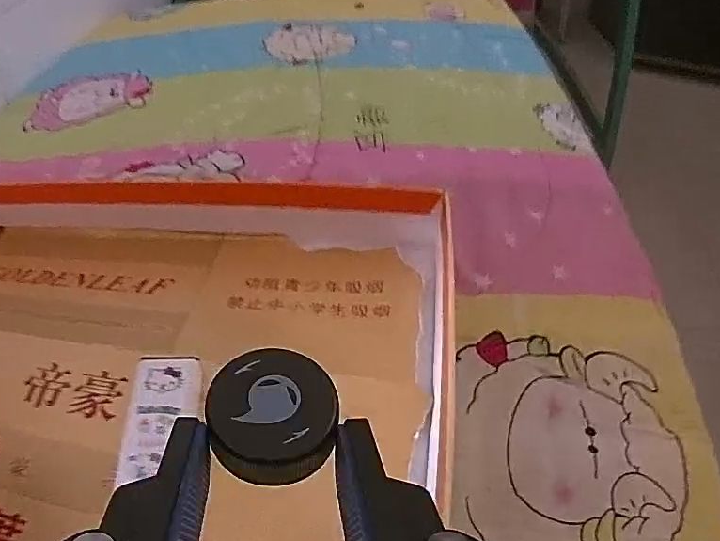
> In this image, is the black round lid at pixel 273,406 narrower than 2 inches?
yes
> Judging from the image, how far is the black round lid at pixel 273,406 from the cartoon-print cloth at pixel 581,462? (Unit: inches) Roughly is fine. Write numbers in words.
five inches
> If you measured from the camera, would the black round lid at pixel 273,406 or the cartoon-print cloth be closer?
the black round lid
